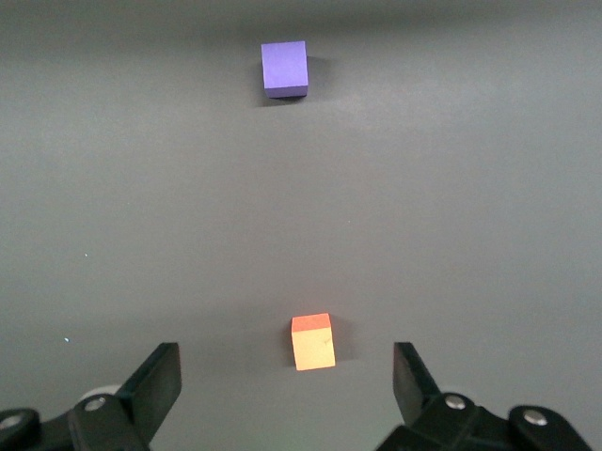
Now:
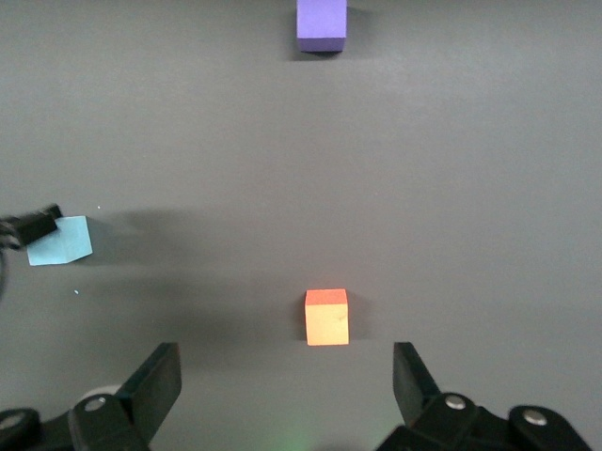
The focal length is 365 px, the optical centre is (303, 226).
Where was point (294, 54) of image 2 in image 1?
[263, 100]
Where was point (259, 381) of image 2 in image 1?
[252, 410]
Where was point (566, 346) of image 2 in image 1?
[538, 348]
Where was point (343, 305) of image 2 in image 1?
[327, 329]
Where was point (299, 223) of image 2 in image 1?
[279, 254]
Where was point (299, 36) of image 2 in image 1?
[266, 86]
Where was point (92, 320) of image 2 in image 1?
[84, 366]
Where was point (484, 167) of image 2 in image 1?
[445, 190]
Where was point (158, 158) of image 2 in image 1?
[141, 204]
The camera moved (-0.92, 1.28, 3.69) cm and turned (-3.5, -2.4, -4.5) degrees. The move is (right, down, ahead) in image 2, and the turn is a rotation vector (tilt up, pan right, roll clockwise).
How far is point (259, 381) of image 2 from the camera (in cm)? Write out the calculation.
In image 1: (252, 410)
Lens distortion: small
Without the rotation = (252, 410) rotated by (3.5, 2.4, 4.5) degrees = (256, 378)
Parallax in x = 256 - 259 = -3 px, too small to triangulate
Depth by eye ≈ 61.6 cm
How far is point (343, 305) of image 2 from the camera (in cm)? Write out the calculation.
In image 1: (327, 329)
Lens distortion: small
Without the rotation = (327, 329) rotated by (3.5, 2.4, 4.5) degrees = (335, 308)
Parallax in x = 335 - 343 = -8 px, too small to triangulate
Depth by eye ≈ 52.4 cm
